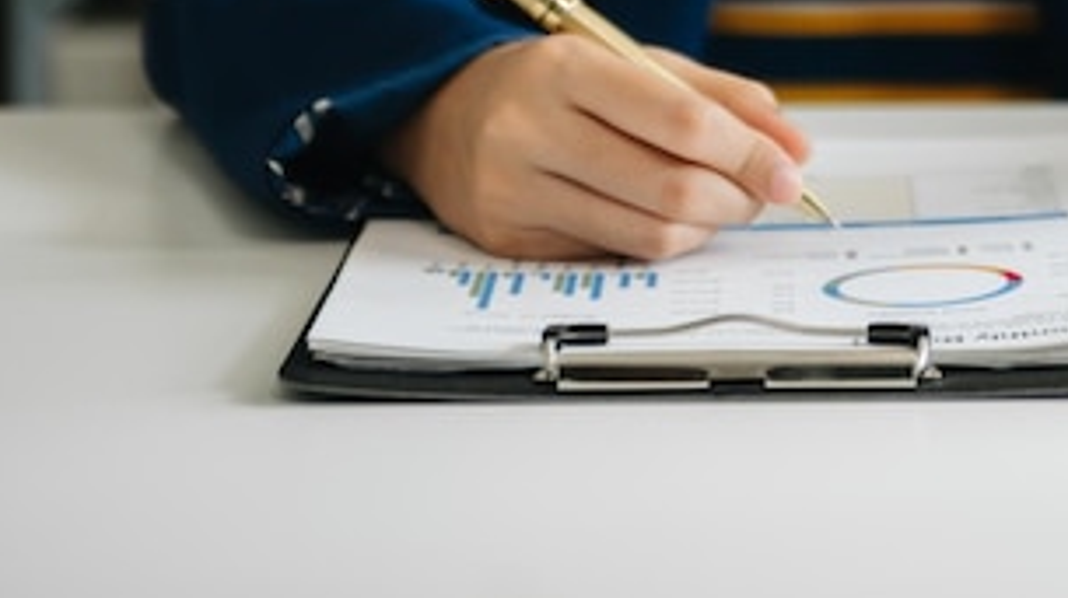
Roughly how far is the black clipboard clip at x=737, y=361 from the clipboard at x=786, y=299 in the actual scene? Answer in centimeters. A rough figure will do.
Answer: about 5 cm
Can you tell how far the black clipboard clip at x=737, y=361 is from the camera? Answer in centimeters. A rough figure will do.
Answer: about 101 cm
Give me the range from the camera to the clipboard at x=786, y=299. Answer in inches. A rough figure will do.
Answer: about 42 in
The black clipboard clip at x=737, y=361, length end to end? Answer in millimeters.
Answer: about 93 mm
